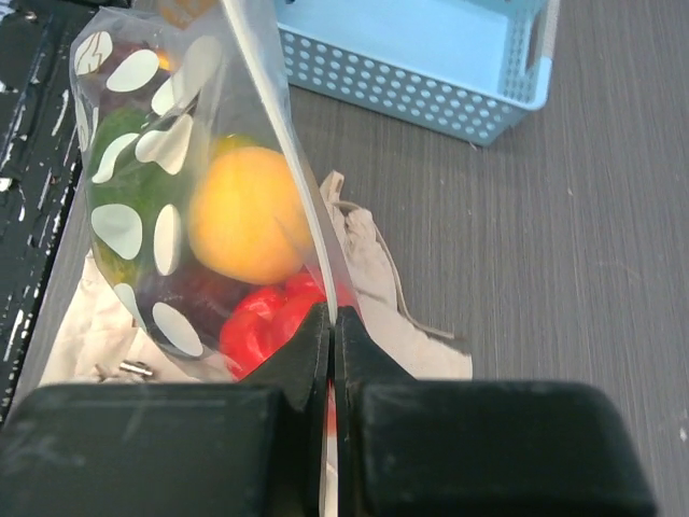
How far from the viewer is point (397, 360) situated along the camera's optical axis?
348 millimetres

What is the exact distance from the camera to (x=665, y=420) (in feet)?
1.324

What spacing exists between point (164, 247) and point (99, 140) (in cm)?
6.7

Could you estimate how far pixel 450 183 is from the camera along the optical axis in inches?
17.24

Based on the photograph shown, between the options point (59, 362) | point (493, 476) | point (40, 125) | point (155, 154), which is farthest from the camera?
point (40, 125)

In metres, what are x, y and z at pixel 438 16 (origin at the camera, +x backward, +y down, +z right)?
(-0.493, -0.290, 0.118)

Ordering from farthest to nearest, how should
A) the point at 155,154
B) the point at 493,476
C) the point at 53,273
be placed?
the point at 53,273 → the point at 155,154 → the point at 493,476

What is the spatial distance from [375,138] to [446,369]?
240 mm

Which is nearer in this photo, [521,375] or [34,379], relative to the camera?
[34,379]

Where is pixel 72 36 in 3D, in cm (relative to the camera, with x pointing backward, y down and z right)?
(-41.7, -22.7, -26.5)

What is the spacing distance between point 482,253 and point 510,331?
0.261 feet

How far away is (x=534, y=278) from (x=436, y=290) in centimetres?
10.6

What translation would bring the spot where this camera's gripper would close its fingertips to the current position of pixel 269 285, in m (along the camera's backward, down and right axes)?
(-0.029, -0.008, -0.027)

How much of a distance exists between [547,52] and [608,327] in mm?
276

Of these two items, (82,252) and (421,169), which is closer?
(82,252)

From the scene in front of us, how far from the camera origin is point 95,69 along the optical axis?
0.718ft

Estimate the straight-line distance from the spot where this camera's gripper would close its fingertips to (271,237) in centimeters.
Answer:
4.9

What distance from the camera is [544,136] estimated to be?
1.550 ft

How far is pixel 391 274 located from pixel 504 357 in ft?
0.457

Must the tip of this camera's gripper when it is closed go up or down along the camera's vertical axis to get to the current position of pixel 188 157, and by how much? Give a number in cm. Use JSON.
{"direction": "up", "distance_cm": 6.5}

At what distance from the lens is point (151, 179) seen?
189 mm

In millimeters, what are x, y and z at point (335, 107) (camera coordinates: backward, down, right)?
(-442, -163, -3)

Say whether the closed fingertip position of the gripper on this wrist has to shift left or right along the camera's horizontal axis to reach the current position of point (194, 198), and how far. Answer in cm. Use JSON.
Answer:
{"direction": "left", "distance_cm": 6.1}

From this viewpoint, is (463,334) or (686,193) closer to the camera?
(463,334)

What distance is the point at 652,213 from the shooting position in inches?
18.36

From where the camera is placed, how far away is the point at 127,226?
191 mm

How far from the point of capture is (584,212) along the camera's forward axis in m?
0.453
